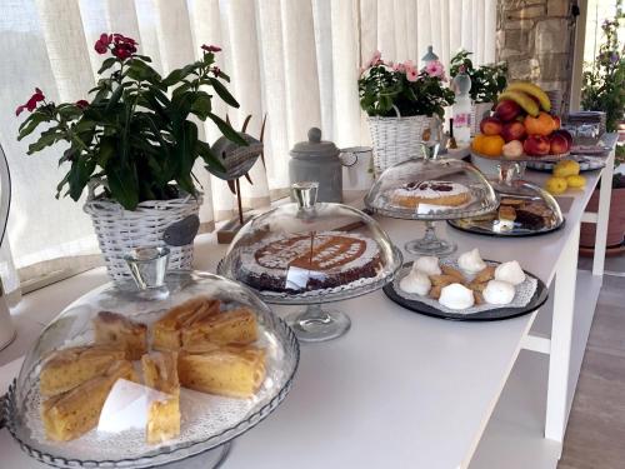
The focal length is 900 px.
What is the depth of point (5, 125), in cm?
152.0
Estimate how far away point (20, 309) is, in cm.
156.0
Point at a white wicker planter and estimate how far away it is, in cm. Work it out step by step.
Pixel: (143, 230)
Edge pixels: (96, 234), (198, 225)
Apparent size = √((198 - 96)² + (234 - 225)²) = 102 px
Physical size ≈ 16.5 cm
Distance from the camera = focal length · physical size / apparent size = 900 · 16.5 / 102 = 145.6 cm
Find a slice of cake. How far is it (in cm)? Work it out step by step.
Pixel: (81, 404)
Edge pixels: (45, 433), (130, 363)
Apparent size = √((130 - 45)² + (433 - 363)²) = 110 px
Physical size ≈ 13.1 cm
Distance from the camera = focal length · physical size / apparent size = 900 · 13.1 / 110 = 107.2 cm
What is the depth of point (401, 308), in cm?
151.5
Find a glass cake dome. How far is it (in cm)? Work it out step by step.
Pixel: (311, 259)
Edge pixels: (226, 254), (400, 265)
Apparent size = √((400 - 226)² + (265 - 254)²) = 174 px
Physical size ≈ 28.2 cm
Distance from the camera = focal length · physical size / apparent size = 900 · 28.2 / 174 = 145.9 cm
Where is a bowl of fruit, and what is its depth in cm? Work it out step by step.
Pixel: (521, 129)
Edge pixels: (471, 143), (559, 118)
Apparent size = √((559 - 471)² + (143 - 118)²) = 91 px
Physical size ≈ 24.2 cm
Distance from the camera = focal length · physical size / apparent size = 900 · 24.2 / 91 = 239.3 cm
